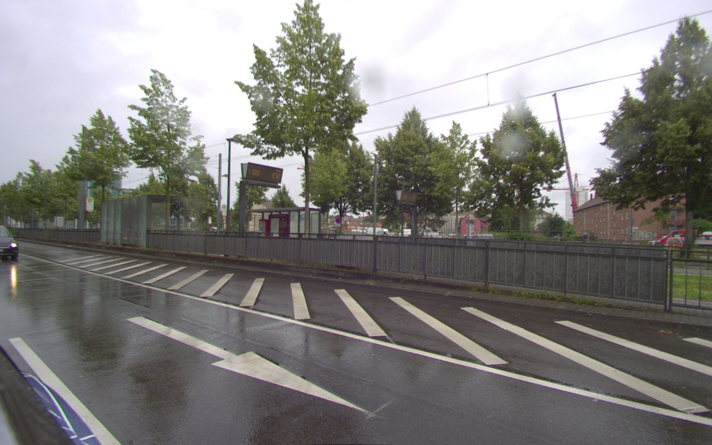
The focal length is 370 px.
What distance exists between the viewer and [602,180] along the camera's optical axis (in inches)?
1026

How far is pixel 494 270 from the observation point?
24.6 ft

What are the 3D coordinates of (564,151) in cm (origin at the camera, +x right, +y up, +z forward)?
(1674, 527, 2891)

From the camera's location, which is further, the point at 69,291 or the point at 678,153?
the point at 678,153

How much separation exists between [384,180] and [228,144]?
2229cm

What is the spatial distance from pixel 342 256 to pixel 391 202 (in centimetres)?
2578

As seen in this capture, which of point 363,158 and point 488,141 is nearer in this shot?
point 488,141

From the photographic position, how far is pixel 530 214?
3175cm

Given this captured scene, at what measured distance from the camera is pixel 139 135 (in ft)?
56.9

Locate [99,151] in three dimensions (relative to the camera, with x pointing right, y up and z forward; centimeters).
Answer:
(-1572, 428, 2320)

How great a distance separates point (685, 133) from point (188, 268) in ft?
83.9

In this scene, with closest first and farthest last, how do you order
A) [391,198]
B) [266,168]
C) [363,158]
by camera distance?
1. [266,168]
2. [391,198]
3. [363,158]

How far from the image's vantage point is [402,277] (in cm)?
870

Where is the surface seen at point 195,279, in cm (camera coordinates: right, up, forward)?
(-457, -167, 1090)

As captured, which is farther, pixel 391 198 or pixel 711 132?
pixel 391 198

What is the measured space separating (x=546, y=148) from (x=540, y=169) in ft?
6.66

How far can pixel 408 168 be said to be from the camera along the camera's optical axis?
33.5m

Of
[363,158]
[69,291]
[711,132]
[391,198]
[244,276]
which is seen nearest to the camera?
[69,291]

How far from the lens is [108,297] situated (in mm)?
8008

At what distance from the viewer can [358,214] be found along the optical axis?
42.9 m

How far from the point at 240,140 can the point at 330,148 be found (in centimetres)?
305

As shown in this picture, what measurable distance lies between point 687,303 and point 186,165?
60.0 feet

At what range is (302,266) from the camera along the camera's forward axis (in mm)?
11053
